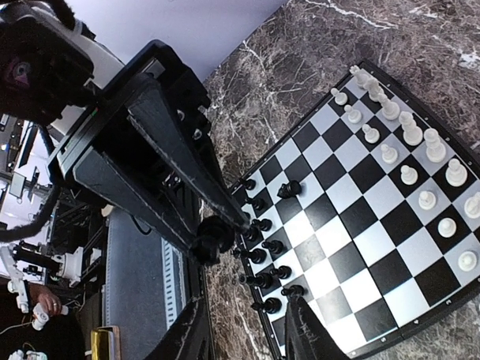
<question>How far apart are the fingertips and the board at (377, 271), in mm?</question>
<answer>172 mm in a straight line.</answer>
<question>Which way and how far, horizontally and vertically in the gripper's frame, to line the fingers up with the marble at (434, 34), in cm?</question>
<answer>It's 23.0 cm right and 13.2 cm up.</answer>
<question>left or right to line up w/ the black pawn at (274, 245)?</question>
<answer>The answer is right.</answer>
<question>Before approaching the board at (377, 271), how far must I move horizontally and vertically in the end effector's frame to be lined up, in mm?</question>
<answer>You'd move 118 mm right and 86 mm down.</answer>
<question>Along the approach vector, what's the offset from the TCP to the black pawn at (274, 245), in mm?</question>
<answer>Looks like 170 mm.</answer>
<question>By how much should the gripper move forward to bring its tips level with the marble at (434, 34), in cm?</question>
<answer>The marble at (434, 34): 23.2 cm.</answer>
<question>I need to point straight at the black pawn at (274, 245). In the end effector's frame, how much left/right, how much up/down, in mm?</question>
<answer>Move 32 mm right and 117 mm down.</answer>
